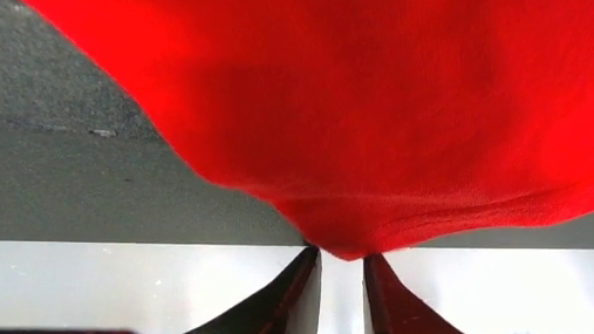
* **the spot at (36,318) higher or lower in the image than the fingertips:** lower
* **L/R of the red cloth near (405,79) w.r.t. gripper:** right
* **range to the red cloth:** 8 cm
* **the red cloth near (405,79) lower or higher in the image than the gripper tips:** higher
